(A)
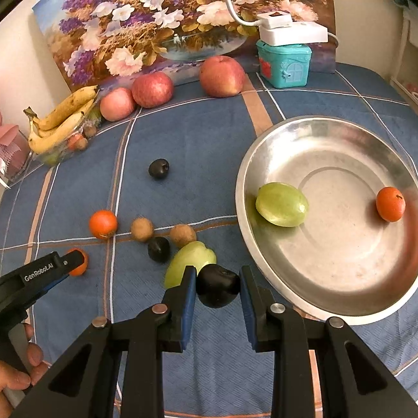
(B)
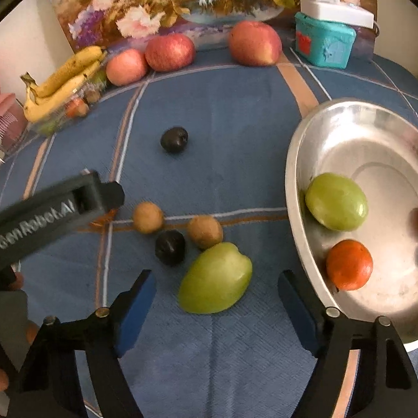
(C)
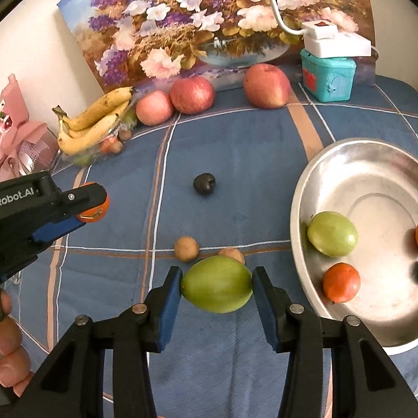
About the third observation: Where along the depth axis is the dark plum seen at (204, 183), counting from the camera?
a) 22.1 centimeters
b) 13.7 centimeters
a) 22.1 centimeters
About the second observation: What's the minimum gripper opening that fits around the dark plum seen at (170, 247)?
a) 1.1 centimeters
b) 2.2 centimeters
b) 2.2 centimeters
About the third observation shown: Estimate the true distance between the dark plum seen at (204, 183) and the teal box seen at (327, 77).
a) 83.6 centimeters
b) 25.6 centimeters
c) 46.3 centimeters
b) 25.6 centimeters
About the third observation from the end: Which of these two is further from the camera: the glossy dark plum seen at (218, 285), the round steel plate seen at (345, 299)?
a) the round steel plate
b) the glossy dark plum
a) the round steel plate
